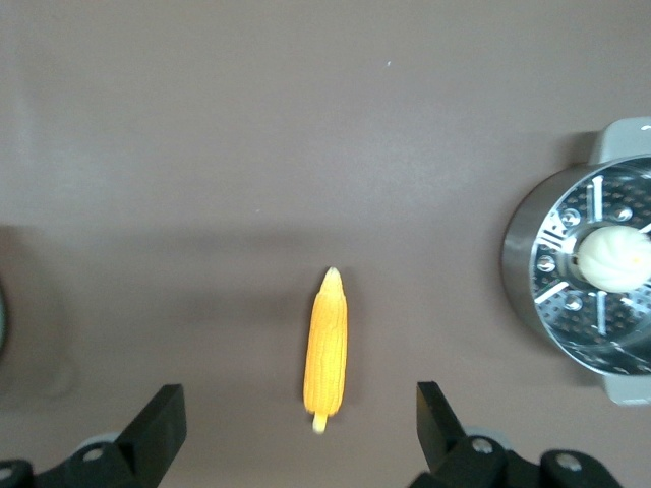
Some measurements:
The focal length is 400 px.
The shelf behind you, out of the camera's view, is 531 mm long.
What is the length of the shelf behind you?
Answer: The shelf behind you is 531 mm long.
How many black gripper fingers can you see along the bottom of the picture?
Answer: Two fingers
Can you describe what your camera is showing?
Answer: A yellow toy-like ear of corn lies on a plain grey-brown surface between two black gripper fingers, with a metal pot with a clear lid and a white knob to the right.
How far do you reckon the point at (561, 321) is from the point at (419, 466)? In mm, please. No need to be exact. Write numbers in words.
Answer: Two hundred sixty-two millimetres
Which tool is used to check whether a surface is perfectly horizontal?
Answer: A spirit level
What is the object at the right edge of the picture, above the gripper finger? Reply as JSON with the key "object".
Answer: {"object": "pot with a clear lid"}
